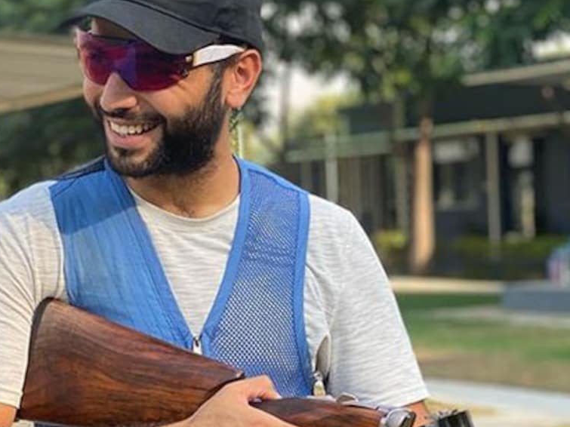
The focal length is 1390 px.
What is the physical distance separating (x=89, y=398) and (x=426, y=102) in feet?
90.1

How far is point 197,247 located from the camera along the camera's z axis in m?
1.98

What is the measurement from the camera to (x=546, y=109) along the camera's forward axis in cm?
3038

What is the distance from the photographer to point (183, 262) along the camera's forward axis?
1961mm

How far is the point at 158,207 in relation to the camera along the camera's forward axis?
1990 mm

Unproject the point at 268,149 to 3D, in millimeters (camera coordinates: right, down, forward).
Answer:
(-413, -1587, 34491)

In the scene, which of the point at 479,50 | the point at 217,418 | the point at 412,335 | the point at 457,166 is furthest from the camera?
the point at 457,166

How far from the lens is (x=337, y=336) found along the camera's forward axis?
6.92ft

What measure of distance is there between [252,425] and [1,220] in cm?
47

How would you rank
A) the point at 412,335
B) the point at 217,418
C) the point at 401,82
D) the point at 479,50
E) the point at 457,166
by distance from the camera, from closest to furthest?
the point at 217,418 < the point at 412,335 < the point at 479,50 < the point at 401,82 < the point at 457,166

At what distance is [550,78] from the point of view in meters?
20.4

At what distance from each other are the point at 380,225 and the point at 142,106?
35595 millimetres

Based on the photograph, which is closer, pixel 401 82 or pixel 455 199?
pixel 401 82

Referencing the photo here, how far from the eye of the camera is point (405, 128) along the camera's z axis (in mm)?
33329

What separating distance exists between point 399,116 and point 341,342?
3109 centimetres

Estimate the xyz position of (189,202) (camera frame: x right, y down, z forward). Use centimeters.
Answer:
(-14, -2, 200)

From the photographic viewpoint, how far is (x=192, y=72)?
1.92 m

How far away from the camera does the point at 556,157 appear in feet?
104

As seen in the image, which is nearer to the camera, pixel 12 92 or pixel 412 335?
pixel 12 92

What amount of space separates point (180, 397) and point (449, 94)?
88.8 feet

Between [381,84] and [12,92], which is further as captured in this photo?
[381,84]

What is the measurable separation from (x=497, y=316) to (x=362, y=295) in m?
17.3

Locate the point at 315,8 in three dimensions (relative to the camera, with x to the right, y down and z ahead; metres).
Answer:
(0.58, -3.87, 26.14)
